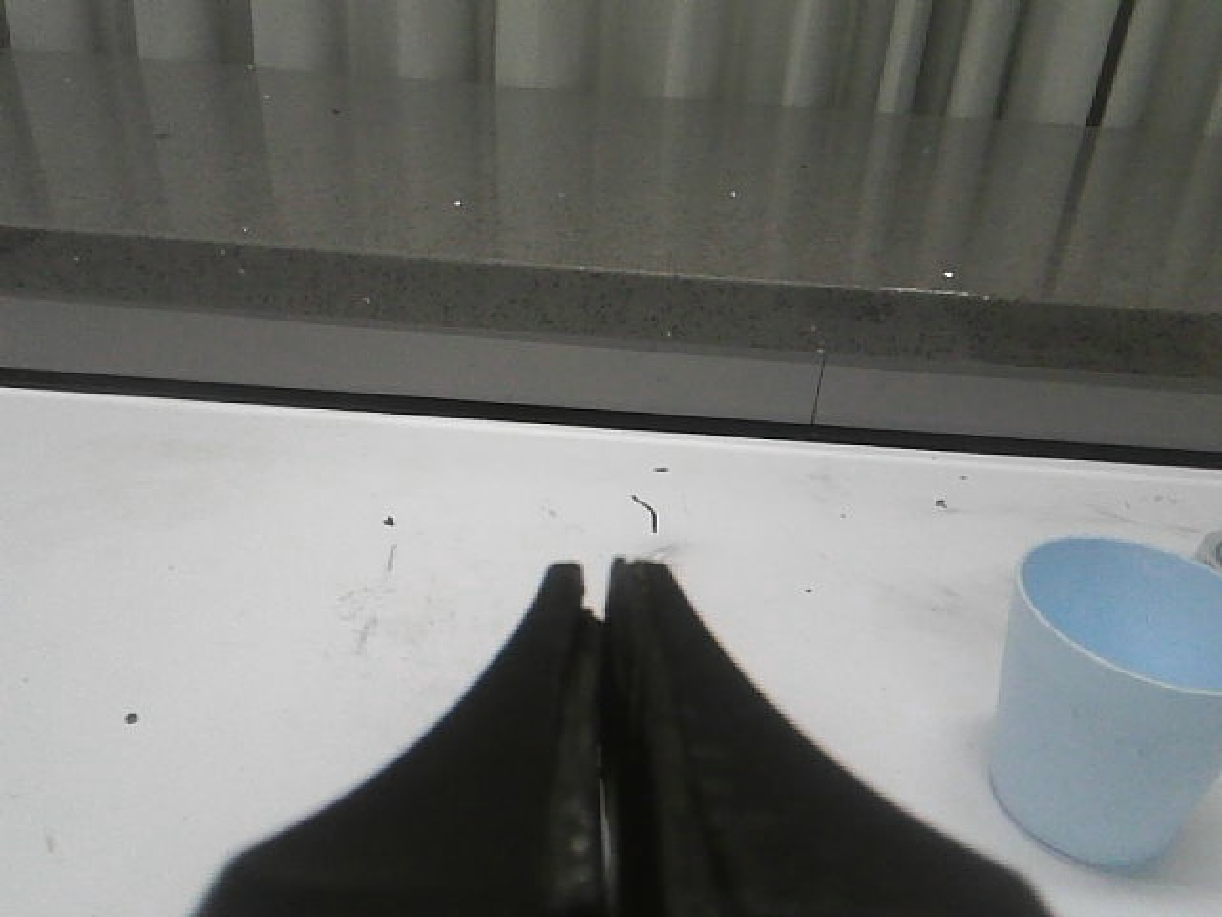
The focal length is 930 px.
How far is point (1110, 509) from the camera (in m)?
0.50
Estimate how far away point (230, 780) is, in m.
0.31
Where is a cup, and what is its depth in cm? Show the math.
Position in the image: (1112, 698)
Opposite edges: (1105, 537), (1105, 868)
Span in pixels = 868 − 537 = 331 px
Real span ≈ 10.4 cm
Depth = focal length × real span ÷ span in pixels = 930 × 10.4 ÷ 331 = 29.2 cm
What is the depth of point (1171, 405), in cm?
53.2
